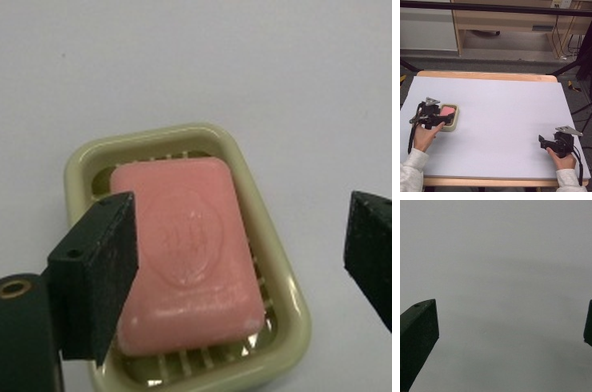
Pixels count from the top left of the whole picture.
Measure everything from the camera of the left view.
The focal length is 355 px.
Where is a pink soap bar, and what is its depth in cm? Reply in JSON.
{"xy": [188, 252], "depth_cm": 13.5}
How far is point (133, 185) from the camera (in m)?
0.15
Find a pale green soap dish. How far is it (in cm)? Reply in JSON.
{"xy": [77, 167], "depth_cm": 16.3}
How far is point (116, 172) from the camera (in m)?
0.16
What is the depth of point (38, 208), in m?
0.19
